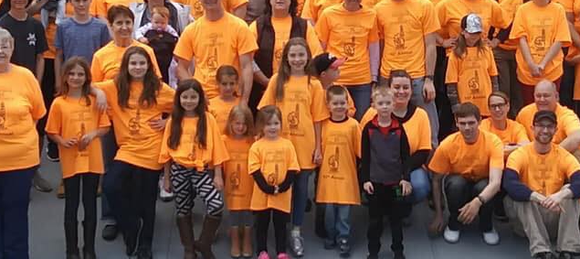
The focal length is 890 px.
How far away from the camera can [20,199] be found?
635 centimetres

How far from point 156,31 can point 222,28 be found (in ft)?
2.15

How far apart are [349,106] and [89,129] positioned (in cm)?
198

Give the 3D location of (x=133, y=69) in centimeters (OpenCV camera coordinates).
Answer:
(-113, -44, 652)

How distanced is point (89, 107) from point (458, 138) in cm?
284

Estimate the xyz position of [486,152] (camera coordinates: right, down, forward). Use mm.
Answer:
(1548, 179, 6992)

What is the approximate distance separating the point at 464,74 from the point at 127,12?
2.94m

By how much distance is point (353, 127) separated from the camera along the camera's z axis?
6911 mm

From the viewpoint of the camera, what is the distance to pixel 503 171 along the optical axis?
686 cm

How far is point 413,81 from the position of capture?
7575mm

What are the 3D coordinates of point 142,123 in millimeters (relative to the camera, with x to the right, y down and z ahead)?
(-1082, -50, 6591)

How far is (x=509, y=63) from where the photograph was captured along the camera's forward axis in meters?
8.43

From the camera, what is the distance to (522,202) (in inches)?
264

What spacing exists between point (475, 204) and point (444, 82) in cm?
172

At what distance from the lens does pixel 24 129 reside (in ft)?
20.4

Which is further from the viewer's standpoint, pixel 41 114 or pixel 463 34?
pixel 463 34

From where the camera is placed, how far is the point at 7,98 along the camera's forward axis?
20.2 ft

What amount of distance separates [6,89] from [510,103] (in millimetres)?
4714

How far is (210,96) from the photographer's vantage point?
7089mm
